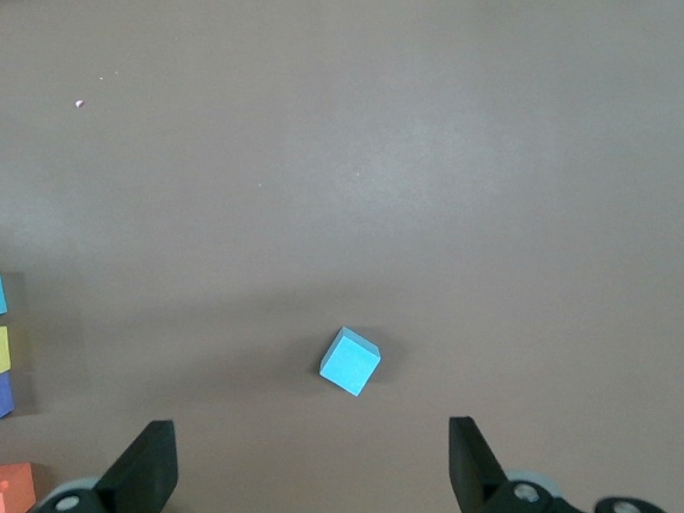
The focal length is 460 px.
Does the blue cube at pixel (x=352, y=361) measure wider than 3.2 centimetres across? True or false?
True.
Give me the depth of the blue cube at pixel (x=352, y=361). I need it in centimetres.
It's roughly 60.7 centimetres from the lens.
